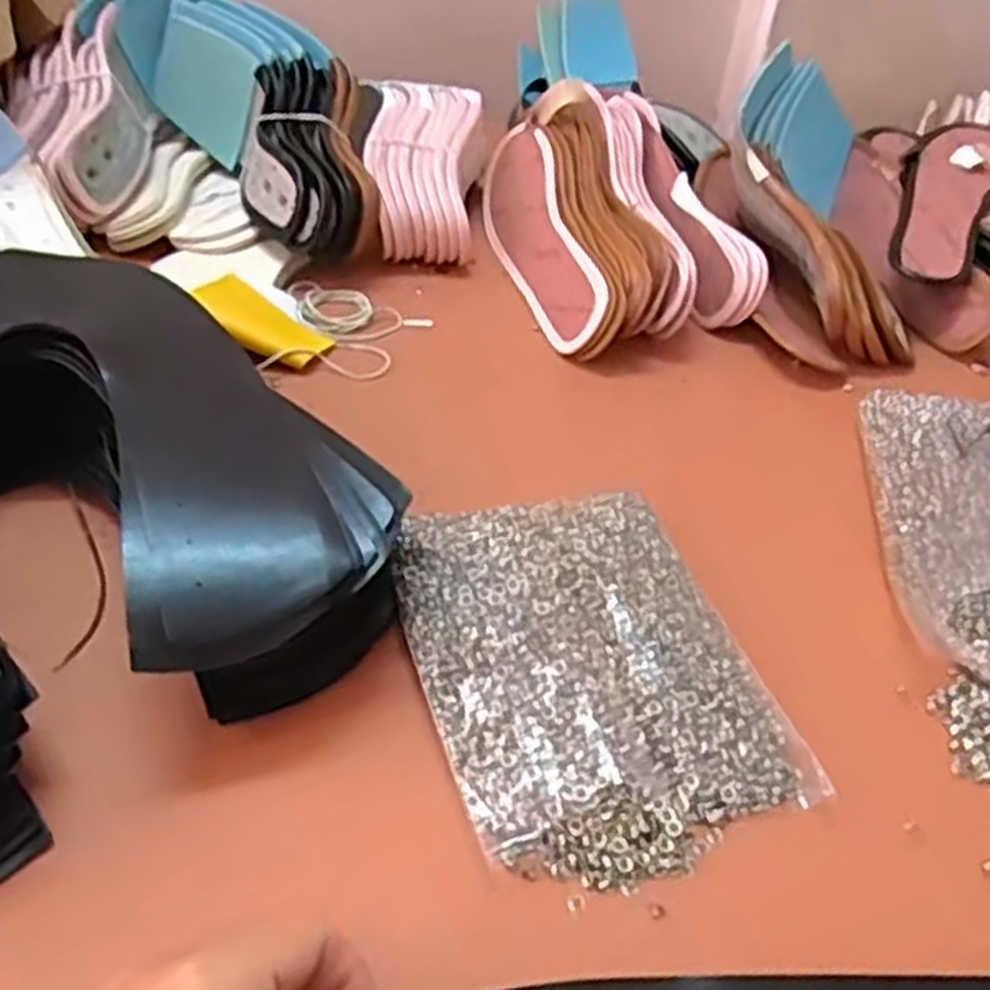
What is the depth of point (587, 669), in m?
0.373
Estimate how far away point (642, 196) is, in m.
0.617
